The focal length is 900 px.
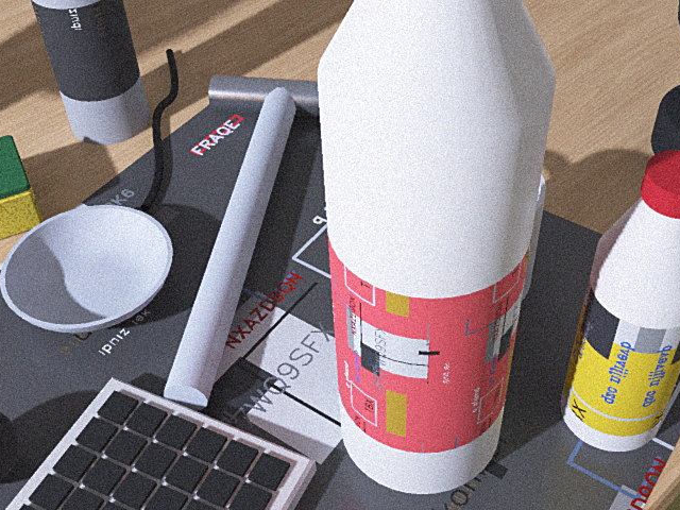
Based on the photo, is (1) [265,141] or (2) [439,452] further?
(1) [265,141]

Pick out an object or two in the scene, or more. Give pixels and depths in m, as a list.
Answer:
- hammer (236, 225): 0.579 m
- bowl (86, 268): 0.588 m
- bottle (643, 305): 0.399 m

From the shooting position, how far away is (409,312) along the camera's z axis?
14.44 inches

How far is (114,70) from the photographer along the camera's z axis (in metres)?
0.644

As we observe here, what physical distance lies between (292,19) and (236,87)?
5.57 inches

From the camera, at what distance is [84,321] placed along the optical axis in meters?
0.556

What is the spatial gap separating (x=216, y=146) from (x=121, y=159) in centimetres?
7.0

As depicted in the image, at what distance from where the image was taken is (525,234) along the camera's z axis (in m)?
0.360

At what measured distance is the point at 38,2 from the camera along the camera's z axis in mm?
604

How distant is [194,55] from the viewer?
0.762 metres

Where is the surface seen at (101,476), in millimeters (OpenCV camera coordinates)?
(-122, 114, 466)

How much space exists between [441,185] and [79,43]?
0.390 m

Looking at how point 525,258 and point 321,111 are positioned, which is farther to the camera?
point 525,258

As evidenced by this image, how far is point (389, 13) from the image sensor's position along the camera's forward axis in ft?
0.972

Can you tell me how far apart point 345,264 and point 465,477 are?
161mm

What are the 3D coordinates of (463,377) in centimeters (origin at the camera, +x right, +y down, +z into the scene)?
(5.5, 5.5, 40.1)

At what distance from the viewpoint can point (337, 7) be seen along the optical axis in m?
0.807
